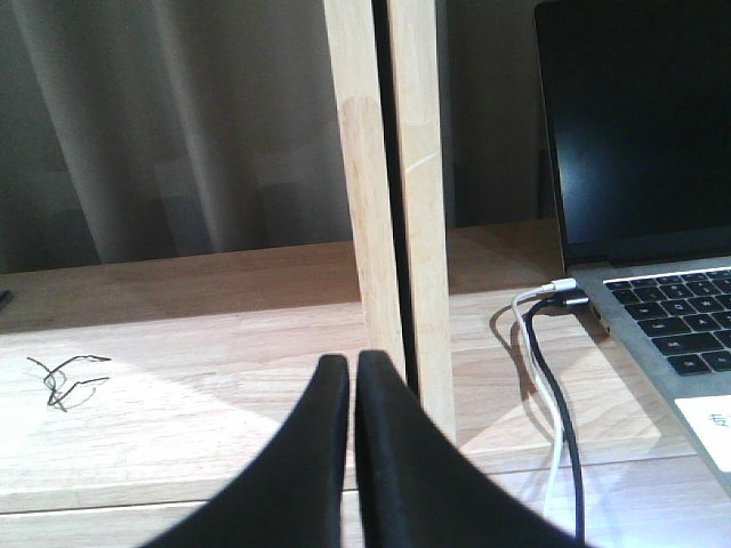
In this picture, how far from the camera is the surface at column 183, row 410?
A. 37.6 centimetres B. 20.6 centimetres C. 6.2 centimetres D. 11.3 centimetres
A

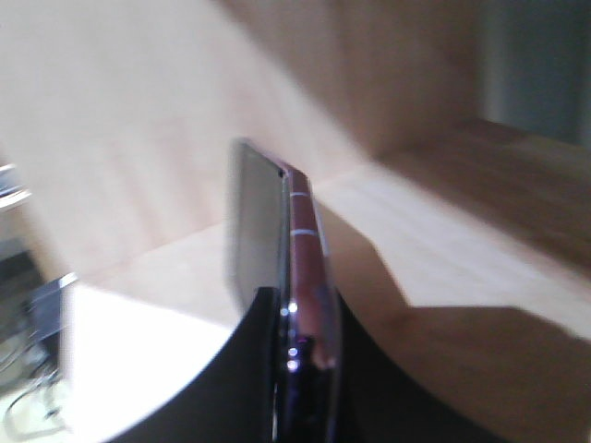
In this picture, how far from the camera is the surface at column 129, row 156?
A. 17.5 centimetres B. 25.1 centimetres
B

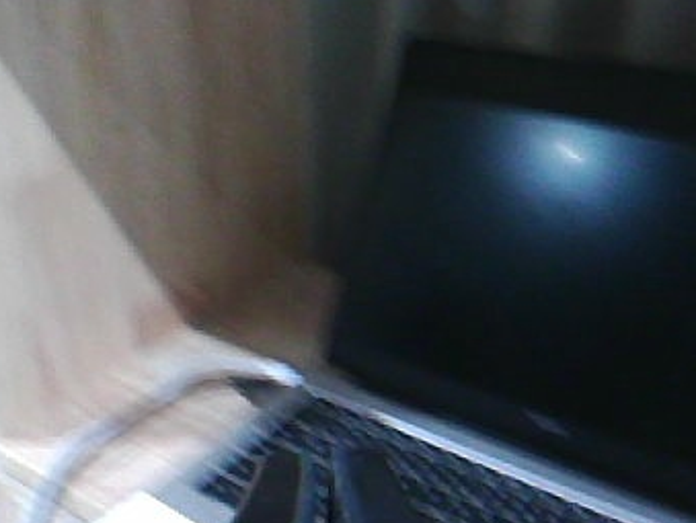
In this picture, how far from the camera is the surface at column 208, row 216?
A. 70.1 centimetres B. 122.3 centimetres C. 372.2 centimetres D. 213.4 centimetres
A

